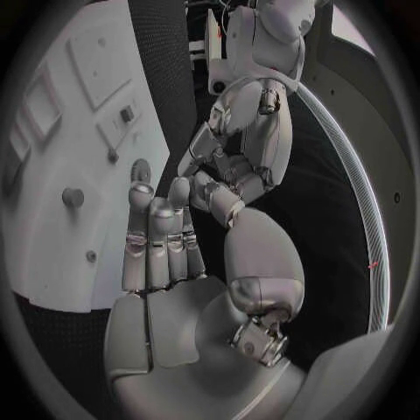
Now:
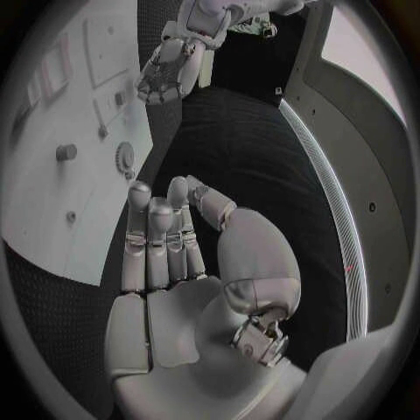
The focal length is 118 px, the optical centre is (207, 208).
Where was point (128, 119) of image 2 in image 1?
[139, 133]
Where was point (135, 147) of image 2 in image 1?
[150, 161]
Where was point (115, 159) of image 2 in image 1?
[131, 180]
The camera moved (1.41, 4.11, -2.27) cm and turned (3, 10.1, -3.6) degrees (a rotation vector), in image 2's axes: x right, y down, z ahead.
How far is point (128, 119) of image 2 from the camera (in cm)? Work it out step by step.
Same point in image 1: (139, 133)
Lens distortion: too large to triangulate
Depth ≈ 21.6 cm
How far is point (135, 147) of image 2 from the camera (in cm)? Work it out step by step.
Same point in image 1: (150, 161)
Lens distortion: too large to triangulate
Depth ≈ 27.4 cm
